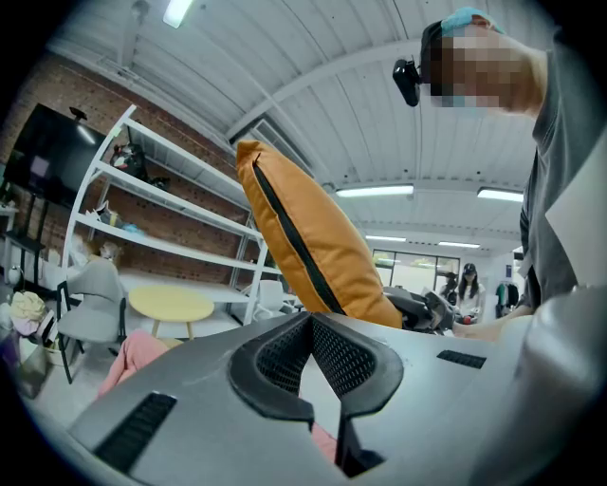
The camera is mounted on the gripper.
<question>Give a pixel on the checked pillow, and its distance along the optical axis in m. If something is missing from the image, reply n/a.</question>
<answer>n/a</answer>
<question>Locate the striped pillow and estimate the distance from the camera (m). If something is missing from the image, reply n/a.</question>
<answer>n/a</answer>
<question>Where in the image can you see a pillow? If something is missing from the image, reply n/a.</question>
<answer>(312, 248)</answer>
